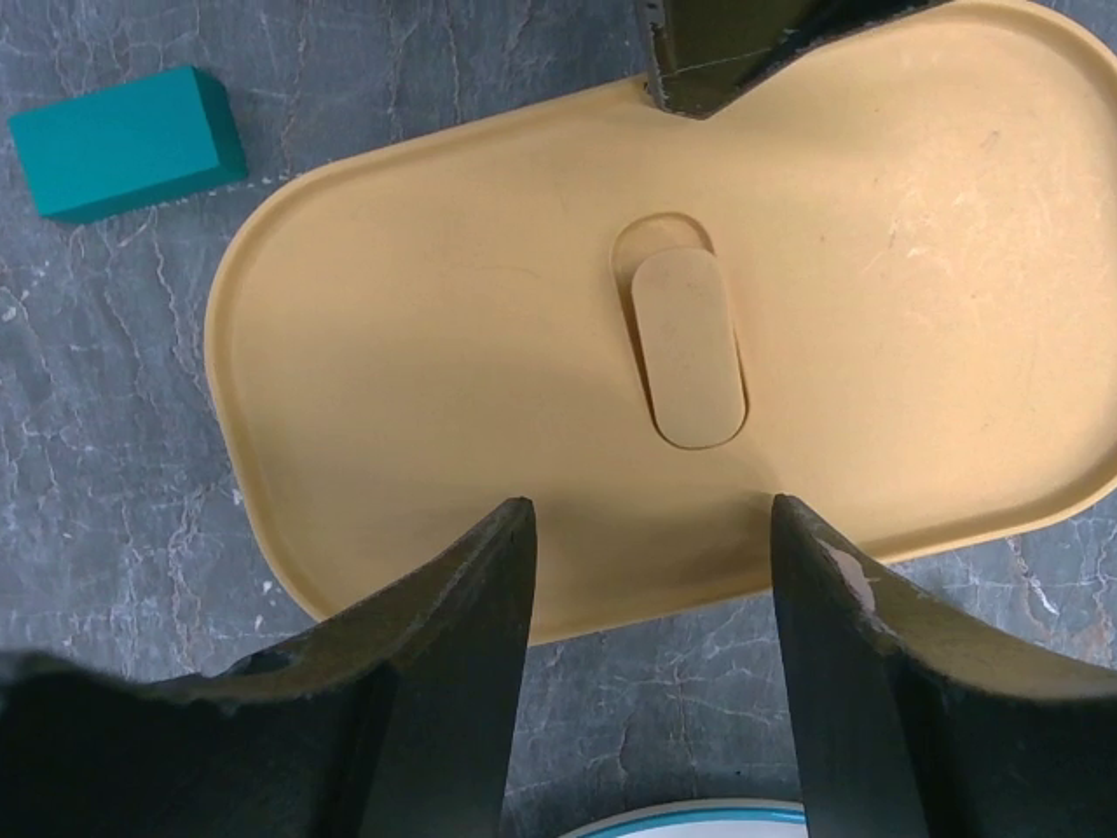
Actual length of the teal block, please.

5.1 centimetres

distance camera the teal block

18.5 centimetres

